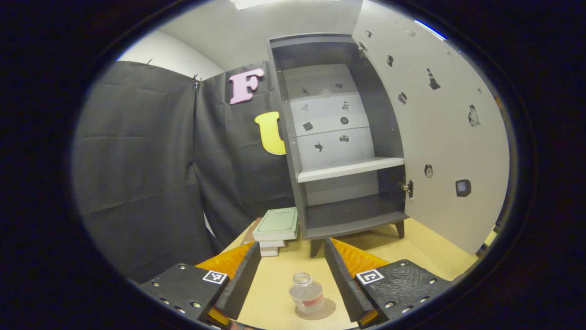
Prompt: closer one? the surface at [360, 179] / the surface at [256, 155]
Response: the surface at [360, 179]

Prompt: closer one? the surface at [193, 164] / the dark grey cabinet near [342, 137]
Response: the dark grey cabinet near [342, 137]

Prompt: closer one? the surface at [259, 150] / the surface at [299, 77]
Response: the surface at [299, 77]

